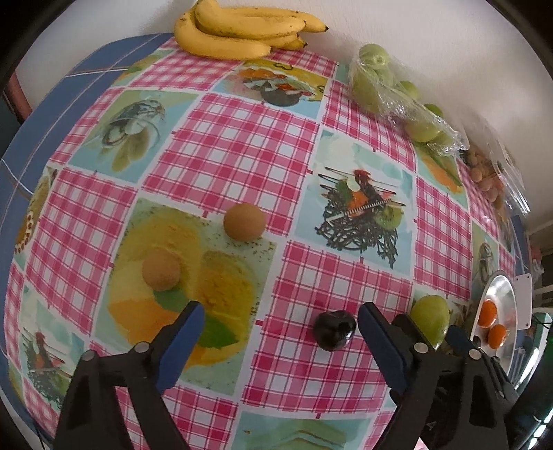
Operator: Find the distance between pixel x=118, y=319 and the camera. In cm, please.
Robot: Roughly 11 cm from the viewpoint.
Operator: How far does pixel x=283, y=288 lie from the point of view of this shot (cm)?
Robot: Approximately 14 cm.
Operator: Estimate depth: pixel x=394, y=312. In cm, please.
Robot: It's 16 cm away.
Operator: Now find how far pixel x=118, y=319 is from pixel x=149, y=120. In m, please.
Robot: I'd say 0.18 m.
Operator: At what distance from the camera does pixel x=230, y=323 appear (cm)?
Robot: 13 cm, roughly.
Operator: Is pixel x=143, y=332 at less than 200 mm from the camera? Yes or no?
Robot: yes
